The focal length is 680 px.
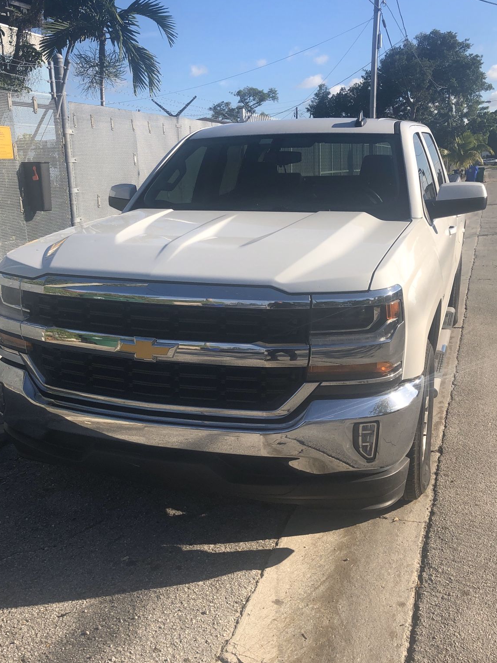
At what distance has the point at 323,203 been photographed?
3.95 metres

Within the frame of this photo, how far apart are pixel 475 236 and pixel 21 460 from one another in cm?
1303

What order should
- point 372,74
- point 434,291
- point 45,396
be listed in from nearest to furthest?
point 45,396, point 434,291, point 372,74

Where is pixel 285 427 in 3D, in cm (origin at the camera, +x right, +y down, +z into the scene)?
(14, 37, 258)

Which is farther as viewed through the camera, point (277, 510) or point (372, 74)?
point (372, 74)

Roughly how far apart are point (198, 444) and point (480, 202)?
7.33ft

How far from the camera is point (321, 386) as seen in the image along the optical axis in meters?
2.58

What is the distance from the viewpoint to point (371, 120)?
180 inches

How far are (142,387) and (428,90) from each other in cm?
5932

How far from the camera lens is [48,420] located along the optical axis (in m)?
2.91

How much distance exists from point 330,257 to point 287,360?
1.58ft

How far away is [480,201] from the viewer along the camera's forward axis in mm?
3841

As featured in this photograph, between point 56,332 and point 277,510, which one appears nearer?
point 56,332

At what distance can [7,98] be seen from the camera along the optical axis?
23.7ft

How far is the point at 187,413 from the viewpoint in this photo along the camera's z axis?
271cm

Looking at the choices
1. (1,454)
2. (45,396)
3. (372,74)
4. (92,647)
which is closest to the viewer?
(92,647)

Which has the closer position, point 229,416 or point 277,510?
point 229,416

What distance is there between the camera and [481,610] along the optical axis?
8.86ft

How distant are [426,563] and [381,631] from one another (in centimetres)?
54

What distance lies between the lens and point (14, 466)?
4038 mm

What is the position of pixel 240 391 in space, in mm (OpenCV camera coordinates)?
(-31, 237, 2659)

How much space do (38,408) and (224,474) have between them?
0.89 meters

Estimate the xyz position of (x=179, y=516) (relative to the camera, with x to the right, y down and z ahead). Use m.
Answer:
(-0.35, 0.94, 3.42)
